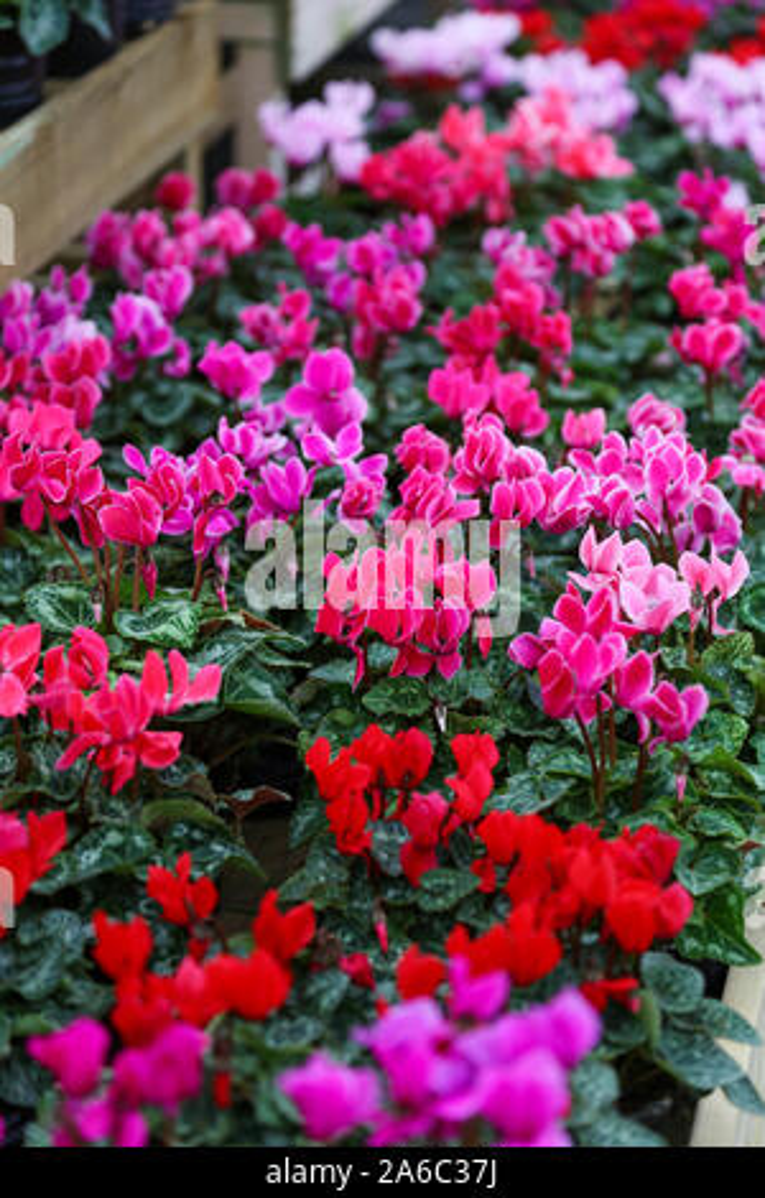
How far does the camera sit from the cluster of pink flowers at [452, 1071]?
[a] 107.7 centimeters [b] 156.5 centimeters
[a] 107.7 centimeters
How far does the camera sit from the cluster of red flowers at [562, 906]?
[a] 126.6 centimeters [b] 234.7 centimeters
[a] 126.6 centimeters
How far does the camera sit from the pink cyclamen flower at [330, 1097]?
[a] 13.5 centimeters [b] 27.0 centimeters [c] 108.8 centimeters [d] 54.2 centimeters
[c] 108.8 centimeters
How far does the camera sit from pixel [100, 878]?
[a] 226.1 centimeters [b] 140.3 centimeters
[b] 140.3 centimeters
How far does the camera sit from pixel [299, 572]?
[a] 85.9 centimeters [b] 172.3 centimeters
[b] 172.3 centimeters
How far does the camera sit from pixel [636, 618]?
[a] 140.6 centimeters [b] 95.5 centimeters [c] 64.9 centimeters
[a] 140.6 centimeters
